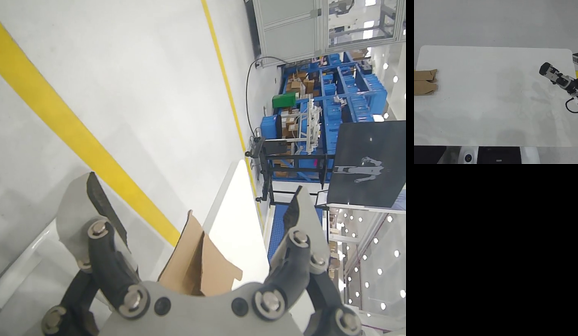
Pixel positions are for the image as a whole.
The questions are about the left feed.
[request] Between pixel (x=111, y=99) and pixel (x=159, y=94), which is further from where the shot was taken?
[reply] pixel (x=159, y=94)
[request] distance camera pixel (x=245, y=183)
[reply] 37.3 cm
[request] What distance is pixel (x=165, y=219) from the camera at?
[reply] 109.2 cm
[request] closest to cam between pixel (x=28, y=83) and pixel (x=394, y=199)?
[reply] pixel (x=28, y=83)
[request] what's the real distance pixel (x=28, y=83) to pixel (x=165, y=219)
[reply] 86.2 cm
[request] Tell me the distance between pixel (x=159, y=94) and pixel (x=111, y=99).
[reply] 31.4 cm
